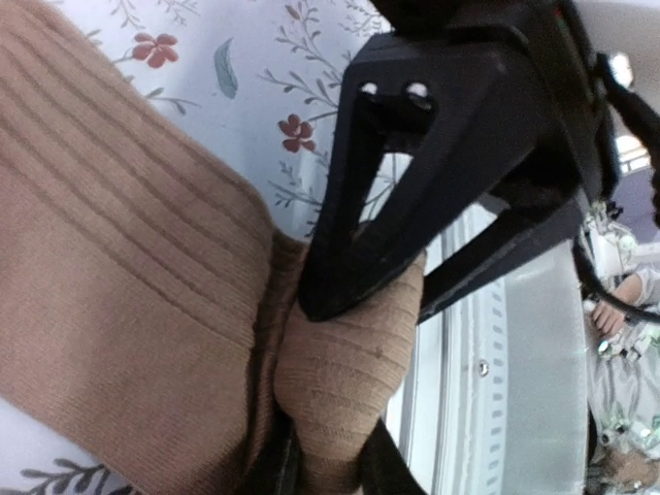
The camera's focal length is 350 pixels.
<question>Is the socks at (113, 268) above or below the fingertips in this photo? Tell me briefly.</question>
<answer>In the photo, the socks at (113, 268) is above the fingertips.</answer>
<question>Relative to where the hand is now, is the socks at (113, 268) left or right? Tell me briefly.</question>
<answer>Left for the socks.</answer>
